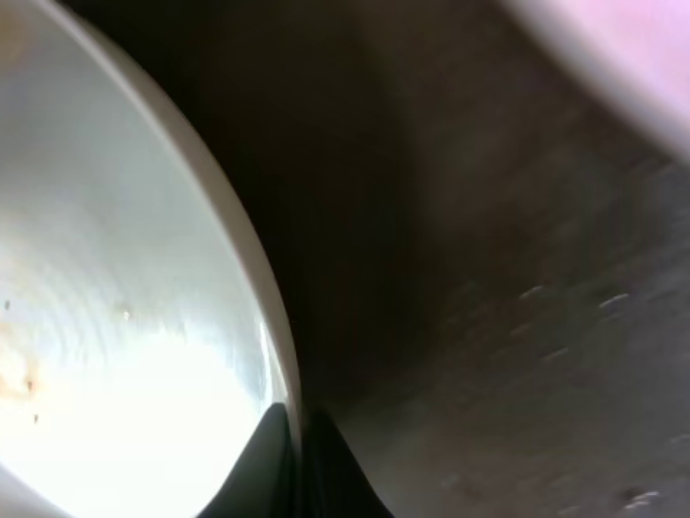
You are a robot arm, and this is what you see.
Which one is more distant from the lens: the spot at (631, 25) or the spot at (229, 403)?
The spot at (229, 403).
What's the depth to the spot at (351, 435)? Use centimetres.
10.1 cm.
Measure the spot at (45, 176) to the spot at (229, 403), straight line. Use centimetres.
6.6 cm.
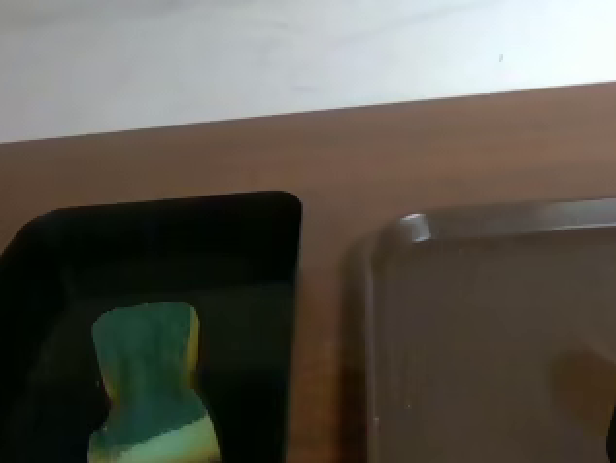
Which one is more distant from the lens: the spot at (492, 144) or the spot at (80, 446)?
The spot at (492, 144).
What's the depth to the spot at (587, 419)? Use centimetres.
28.8 cm.
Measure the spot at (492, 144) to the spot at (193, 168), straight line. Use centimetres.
26.0 cm.
